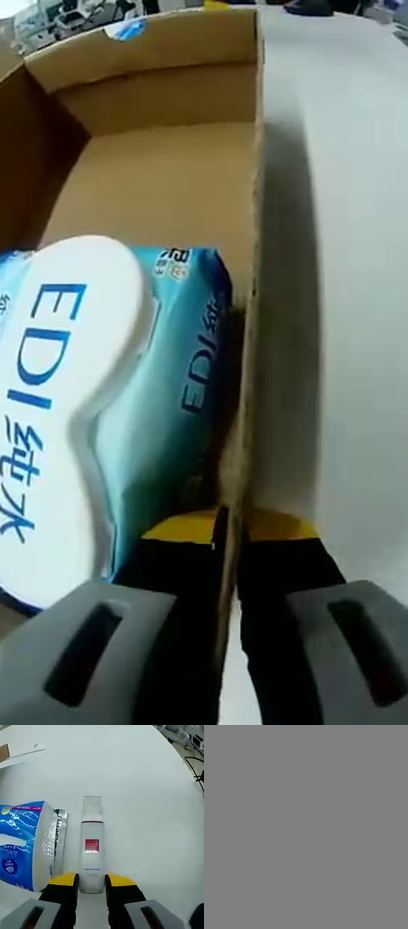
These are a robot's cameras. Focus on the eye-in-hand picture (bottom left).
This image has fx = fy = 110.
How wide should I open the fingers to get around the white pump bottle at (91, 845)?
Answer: 26 mm.
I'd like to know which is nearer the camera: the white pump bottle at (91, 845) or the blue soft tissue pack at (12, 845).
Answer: The blue soft tissue pack.
